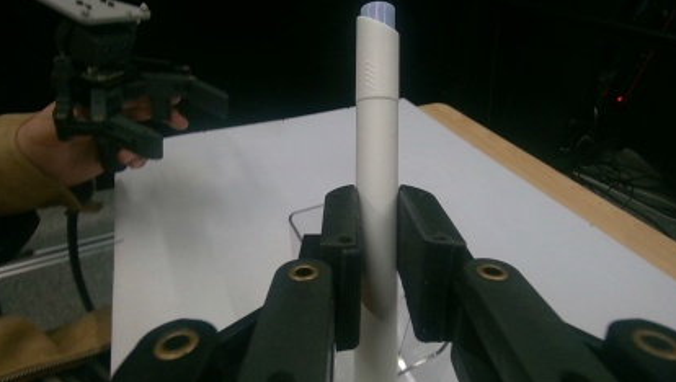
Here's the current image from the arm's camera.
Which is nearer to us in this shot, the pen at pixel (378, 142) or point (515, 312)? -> Point (515, 312)
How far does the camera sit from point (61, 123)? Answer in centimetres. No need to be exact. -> 26 centimetres
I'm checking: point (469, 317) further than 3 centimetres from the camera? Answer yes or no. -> Yes
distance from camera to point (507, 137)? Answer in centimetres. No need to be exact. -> 175 centimetres
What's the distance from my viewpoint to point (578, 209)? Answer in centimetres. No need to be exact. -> 47 centimetres
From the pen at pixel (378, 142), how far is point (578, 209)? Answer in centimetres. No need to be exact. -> 50 centimetres
